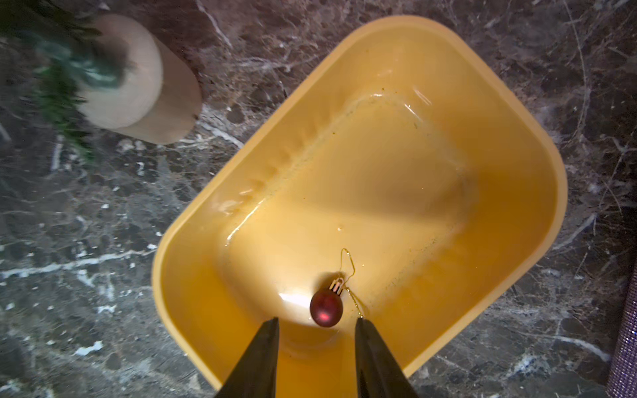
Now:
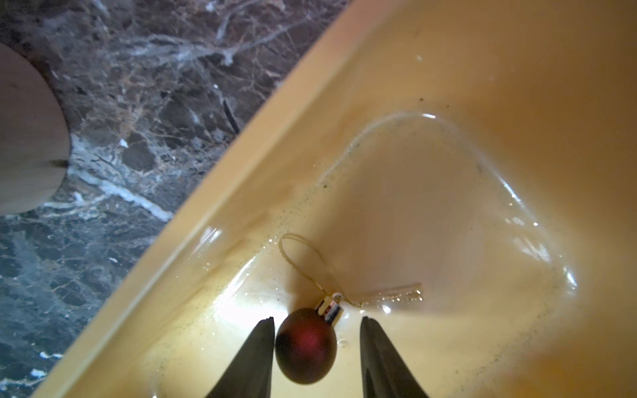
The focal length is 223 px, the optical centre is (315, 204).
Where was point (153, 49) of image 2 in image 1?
[251, 64]
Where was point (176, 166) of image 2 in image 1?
[255, 121]
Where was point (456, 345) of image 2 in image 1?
[409, 231]
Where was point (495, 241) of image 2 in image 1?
[428, 166]
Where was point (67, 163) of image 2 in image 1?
[197, 118]
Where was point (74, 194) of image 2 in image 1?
[197, 135]
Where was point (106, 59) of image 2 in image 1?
[227, 67]
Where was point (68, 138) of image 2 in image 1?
[201, 105]
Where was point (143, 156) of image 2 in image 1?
[238, 116]
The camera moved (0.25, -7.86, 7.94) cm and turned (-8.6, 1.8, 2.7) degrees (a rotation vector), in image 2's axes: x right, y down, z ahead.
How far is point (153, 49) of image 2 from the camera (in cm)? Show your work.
In image 1: (251, 64)
Lens distortion: small, but non-square pixels can throw off triangulation
Depth ~ 9.9 cm
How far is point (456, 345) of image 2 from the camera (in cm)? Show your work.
In image 1: (409, 231)
Lens distortion: small, but non-square pixels can throw off triangulation
Depth ~ 11.4 cm
